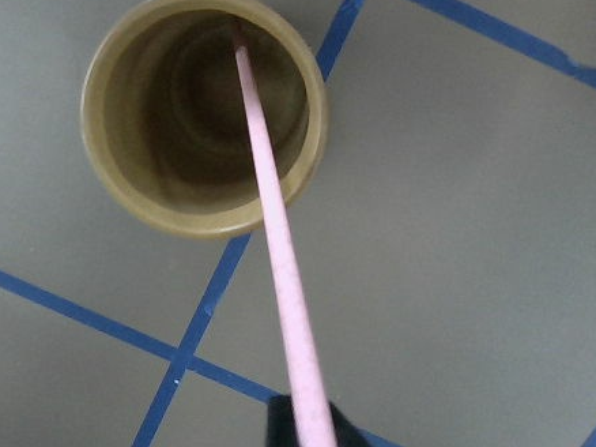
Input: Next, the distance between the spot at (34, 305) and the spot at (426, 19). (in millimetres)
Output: Close to 264mm.
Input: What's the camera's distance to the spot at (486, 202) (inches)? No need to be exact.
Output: That's 13in.
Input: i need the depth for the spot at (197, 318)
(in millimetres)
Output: 359mm.
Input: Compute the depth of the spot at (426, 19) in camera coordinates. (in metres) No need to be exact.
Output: Close to 0.31m.
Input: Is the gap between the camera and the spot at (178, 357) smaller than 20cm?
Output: No.
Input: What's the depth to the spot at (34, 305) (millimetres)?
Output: Looks like 359mm.
